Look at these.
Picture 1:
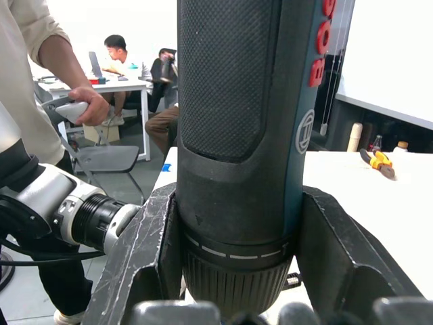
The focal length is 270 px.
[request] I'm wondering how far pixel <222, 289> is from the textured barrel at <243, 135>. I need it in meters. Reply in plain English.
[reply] About 0.049 m apart.
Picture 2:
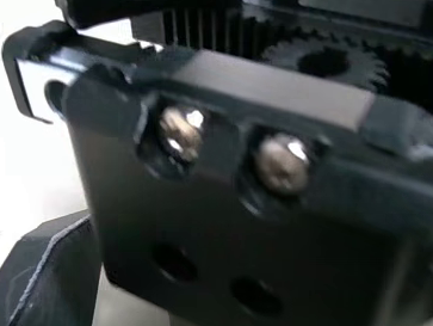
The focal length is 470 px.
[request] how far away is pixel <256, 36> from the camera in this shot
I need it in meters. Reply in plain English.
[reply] Estimated at 0.069 m.
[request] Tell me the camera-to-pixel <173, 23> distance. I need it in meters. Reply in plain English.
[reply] That's 0.073 m.
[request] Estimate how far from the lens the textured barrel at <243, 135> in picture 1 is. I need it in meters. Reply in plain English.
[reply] Depth: 0.062 m.
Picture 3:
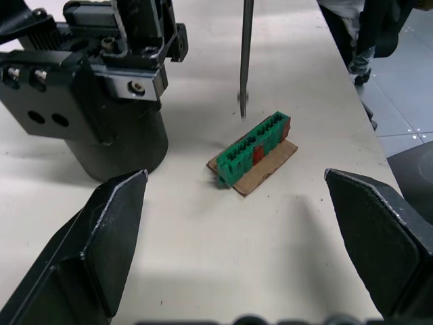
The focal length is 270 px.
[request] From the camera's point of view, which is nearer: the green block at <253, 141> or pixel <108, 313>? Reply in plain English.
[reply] The nearer one is pixel <108, 313>.
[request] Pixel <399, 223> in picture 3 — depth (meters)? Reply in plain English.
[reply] Its depth is about 0.063 m.
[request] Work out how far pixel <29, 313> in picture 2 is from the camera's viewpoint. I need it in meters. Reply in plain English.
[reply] It's roughly 0.062 m from the lens.
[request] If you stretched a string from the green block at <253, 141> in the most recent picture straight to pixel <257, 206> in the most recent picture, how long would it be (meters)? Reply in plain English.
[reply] Approximately 0.031 m.
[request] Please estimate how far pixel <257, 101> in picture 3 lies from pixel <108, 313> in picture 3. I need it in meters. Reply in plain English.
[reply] Roughly 0.136 m in a straight line.
